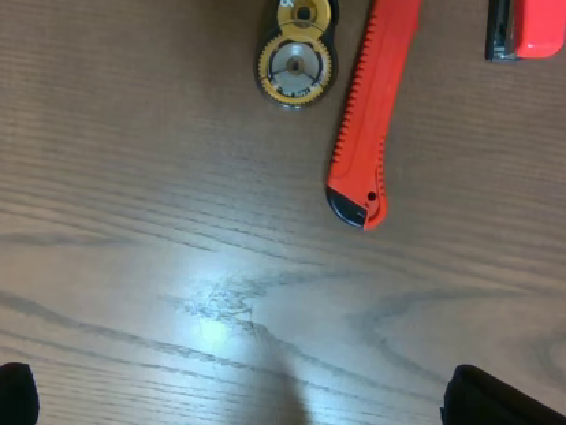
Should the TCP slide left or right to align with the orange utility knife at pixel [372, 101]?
Right.
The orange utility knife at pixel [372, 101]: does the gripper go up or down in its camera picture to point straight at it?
Up.
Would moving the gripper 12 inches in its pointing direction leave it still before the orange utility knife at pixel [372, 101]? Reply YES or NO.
NO.
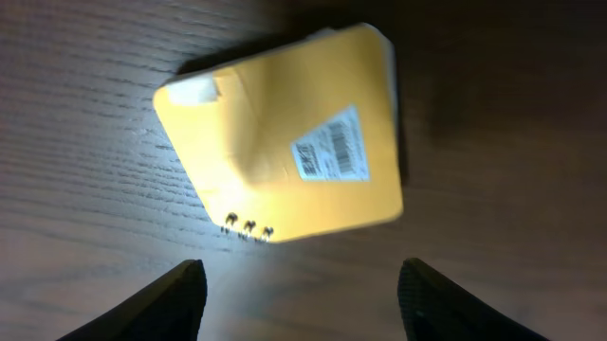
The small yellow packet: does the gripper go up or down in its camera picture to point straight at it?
Up.
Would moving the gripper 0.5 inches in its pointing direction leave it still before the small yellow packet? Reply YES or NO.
YES.
